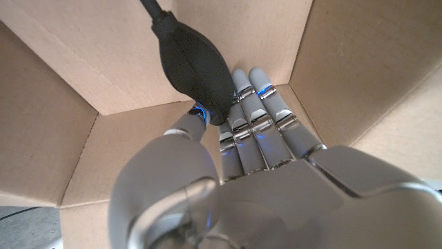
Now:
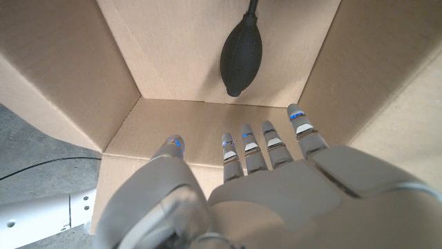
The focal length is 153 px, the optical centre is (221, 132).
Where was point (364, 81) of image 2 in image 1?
[397, 29]
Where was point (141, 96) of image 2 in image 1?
[99, 114]
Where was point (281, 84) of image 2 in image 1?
[269, 58]
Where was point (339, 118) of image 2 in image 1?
[358, 88]
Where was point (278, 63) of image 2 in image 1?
[262, 32]
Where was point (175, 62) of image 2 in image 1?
[128, 60]
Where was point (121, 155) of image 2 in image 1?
[86, 202]
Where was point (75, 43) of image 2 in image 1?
out of view
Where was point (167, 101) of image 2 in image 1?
[133, 112]
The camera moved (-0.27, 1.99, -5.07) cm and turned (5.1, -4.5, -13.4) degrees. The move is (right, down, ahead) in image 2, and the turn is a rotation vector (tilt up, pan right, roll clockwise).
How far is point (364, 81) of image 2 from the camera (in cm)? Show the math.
In image 1: (397, 29)
Lens distortion: small, but non-square pixels can throw off triangulation
Depth by eye: about 14.4 cm
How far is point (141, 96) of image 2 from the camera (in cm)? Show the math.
In image 1: (99, 114)
Lens distortion: small
Without the rotation = (99, 114) rotated by (-5.1, 4.5, 13.4) degrees = (124, 104)
Disparity in x = 124 - 141 = -17 px
Pixels from centre = 124 - 221 = -97 px
Depth = (focal length * move right - pixels from centre * move ahead) / disparity = (153 * (-0.27) - (-97) * (-5.07)) / (-17) = (-41.31 - 491.79) / (-17) = -533.1 / (-17) = 31.4 cm
